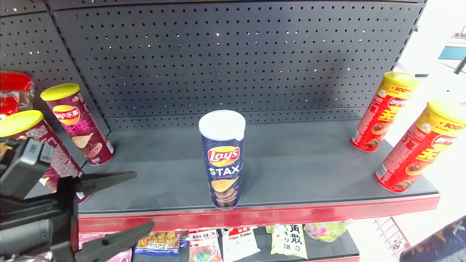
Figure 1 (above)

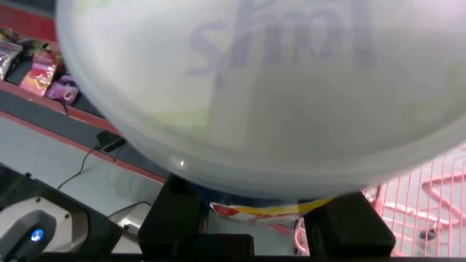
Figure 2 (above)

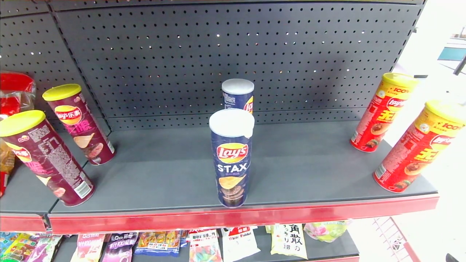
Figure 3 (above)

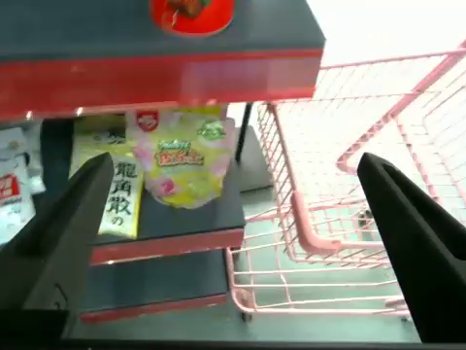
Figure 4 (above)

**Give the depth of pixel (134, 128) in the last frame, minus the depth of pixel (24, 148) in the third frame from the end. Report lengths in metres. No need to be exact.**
-0.8 metres

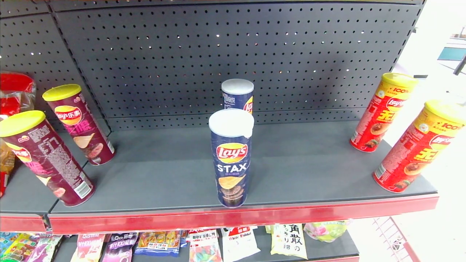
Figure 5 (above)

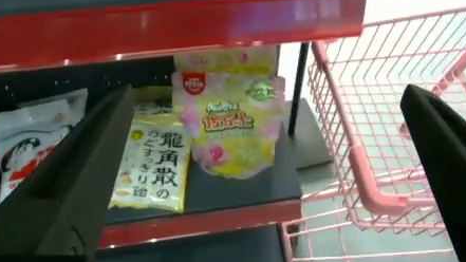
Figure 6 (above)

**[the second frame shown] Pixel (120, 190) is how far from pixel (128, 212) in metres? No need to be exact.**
approx. 0.3 metres

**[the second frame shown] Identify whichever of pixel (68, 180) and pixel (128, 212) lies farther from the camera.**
pixel (68, 180)

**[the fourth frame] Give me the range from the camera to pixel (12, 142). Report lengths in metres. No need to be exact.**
approx. 0.6 metres

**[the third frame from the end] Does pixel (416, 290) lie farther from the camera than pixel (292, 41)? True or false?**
false

